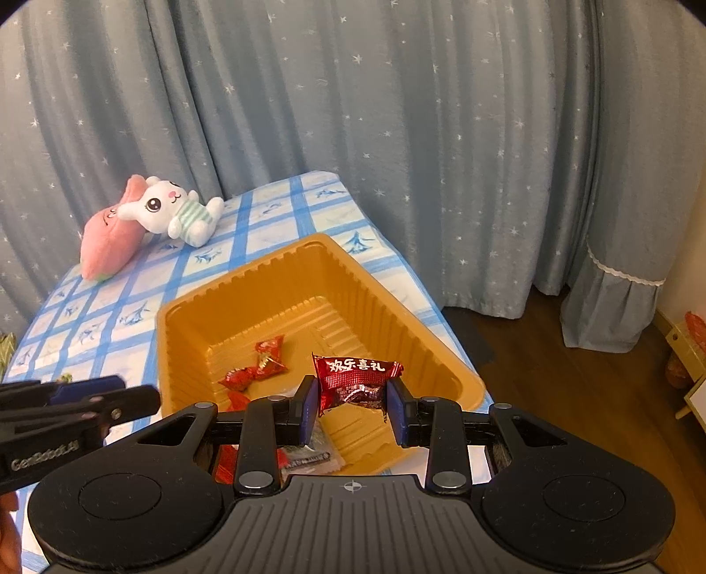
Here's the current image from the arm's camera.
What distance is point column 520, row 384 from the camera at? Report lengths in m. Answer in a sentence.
Relative to the camera, point column 520, row 384 sits at a depth of 1.058 m.
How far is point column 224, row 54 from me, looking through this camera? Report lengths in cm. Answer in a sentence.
In camera coordinates, point column 224, row 54 has a depth of 51.4 cm.
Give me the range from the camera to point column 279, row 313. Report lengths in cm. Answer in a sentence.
From the lens, point column 279, row 313 is about 38.4 cm away.
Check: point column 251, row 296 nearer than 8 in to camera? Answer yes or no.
No.
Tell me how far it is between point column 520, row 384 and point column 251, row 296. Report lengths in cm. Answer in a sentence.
Measured in 3D, the distance from point column 520, row 384 to point column 251, row 296 is 104.2 cm.
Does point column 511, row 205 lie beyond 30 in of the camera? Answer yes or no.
Yes.
